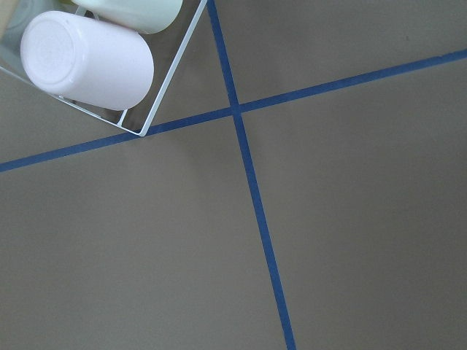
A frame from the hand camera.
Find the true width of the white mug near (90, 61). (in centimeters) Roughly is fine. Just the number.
6
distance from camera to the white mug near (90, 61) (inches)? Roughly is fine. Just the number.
9
